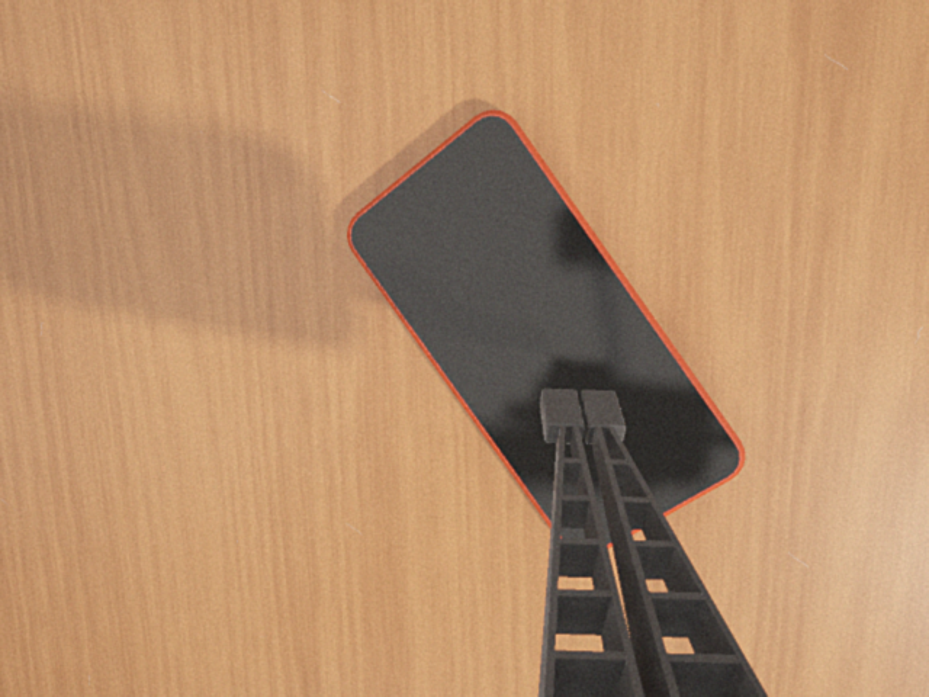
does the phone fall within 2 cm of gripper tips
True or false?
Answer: False
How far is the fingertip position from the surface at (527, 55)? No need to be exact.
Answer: 11 cm
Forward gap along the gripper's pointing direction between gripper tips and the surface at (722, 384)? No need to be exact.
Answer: 2 cm
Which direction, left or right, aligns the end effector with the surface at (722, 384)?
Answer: Right
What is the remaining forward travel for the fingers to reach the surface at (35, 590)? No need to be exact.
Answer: 2 cm
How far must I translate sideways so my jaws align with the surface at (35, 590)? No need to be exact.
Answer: 22 cm to the left
